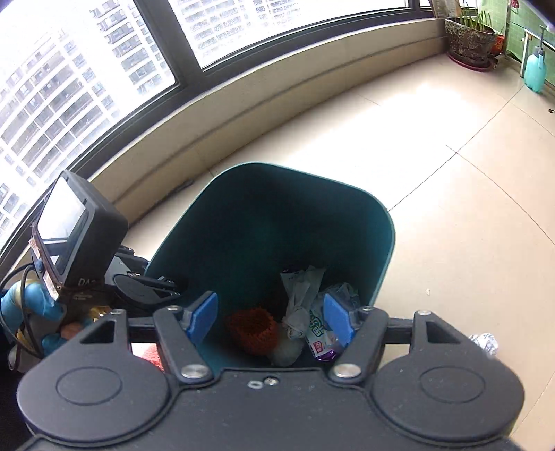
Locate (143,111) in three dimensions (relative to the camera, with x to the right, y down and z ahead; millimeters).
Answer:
(-386, -380, 623)

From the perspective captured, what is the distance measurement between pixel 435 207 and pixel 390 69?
733 mm

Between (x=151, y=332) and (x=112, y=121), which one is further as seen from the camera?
(x=112, y=121)

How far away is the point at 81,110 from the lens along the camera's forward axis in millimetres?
550

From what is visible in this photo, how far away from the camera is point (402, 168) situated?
598mm

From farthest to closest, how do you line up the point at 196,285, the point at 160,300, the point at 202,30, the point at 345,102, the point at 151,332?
the point at 345,102
the point at 202,30
the point at 196,285
the point at 160,300
the point at 151,332

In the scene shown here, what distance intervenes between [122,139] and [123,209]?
0.792 feet

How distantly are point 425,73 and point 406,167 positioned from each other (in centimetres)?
67.0

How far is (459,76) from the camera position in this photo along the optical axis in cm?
76.9

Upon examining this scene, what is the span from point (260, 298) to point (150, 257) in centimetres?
38.4

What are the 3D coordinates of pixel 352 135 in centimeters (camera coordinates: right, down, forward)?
(23.6, -31.1, 69.8)

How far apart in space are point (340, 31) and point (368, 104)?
299 mm

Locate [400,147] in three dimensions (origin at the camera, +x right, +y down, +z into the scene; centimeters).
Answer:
(35.9, -26.3, 63.4)

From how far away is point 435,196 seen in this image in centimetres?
53.4

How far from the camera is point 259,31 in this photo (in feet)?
2.103

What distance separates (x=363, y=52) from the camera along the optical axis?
72.6cm

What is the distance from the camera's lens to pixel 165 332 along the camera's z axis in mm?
77

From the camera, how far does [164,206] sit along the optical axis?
2.519 feet

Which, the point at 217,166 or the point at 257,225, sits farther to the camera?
the point at 217,166

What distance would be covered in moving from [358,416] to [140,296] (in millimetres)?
217

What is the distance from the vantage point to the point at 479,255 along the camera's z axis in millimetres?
436

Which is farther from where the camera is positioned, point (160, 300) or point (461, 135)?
point (461, 135)

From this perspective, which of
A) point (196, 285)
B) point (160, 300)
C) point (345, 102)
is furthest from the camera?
point (345, 102)
